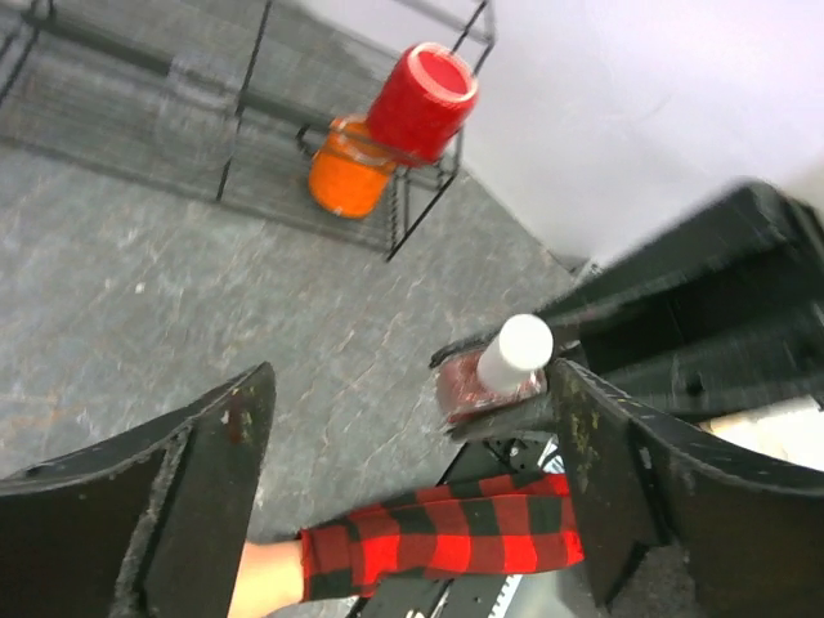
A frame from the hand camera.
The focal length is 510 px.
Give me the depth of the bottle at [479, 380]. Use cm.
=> 17.1 cm.
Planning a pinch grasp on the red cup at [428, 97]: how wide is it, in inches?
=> 3.2 in.
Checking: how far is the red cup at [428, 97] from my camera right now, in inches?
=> 18.1 in.
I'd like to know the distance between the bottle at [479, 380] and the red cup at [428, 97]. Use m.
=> 0.363 m.
